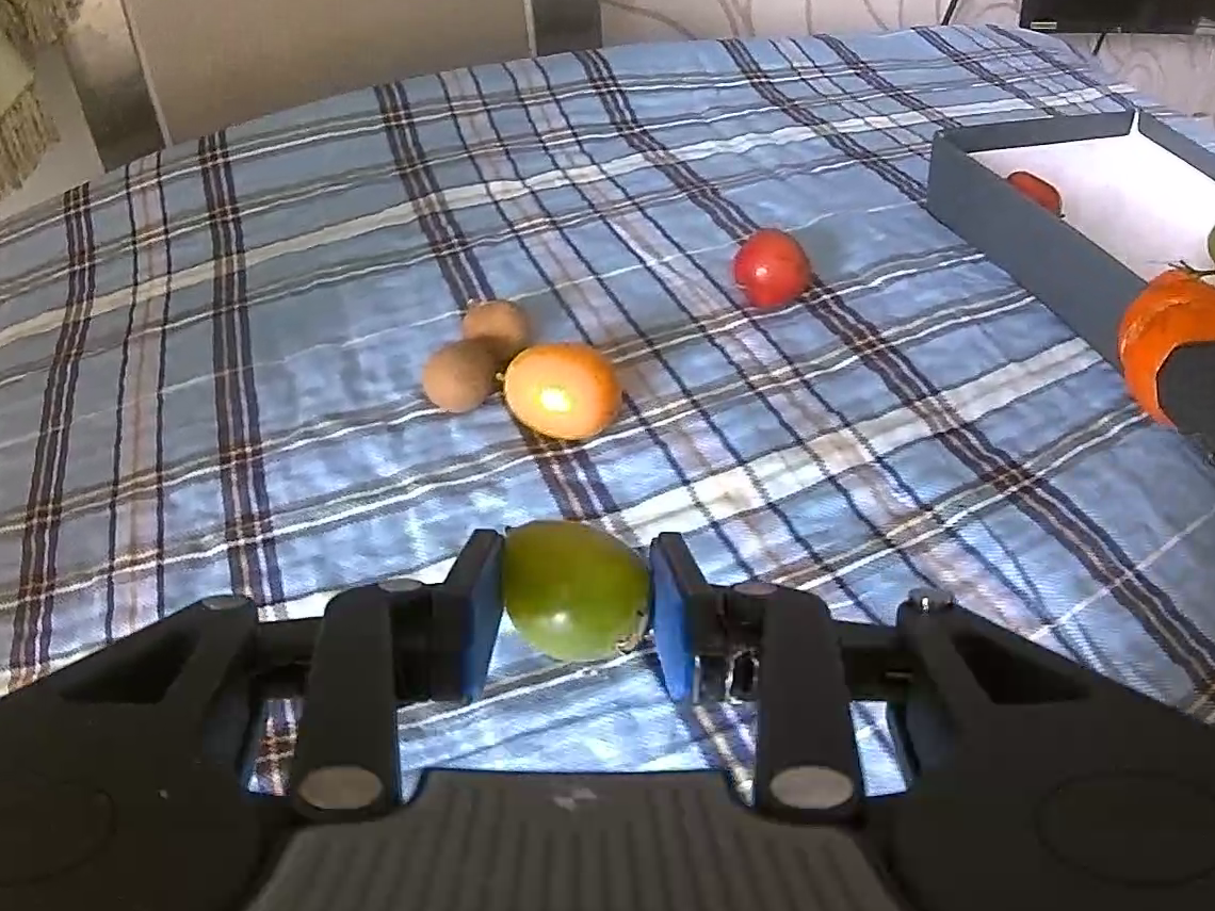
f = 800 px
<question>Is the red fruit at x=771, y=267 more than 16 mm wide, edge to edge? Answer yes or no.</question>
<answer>Yes.</answer>
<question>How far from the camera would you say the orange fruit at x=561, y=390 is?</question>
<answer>About 253 mm.</answer>
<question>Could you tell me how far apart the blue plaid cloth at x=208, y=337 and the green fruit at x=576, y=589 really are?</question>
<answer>About 251 mm.</answer>
